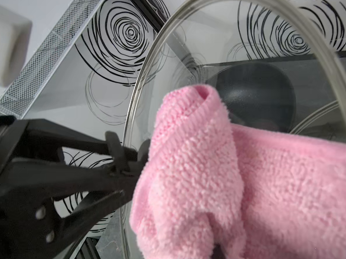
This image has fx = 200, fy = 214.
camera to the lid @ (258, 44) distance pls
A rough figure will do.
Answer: About 56 cm.
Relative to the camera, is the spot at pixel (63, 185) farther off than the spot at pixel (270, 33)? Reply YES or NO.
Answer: NO.
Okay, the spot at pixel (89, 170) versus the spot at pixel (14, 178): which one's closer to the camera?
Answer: The spot at pixel (14, 178).
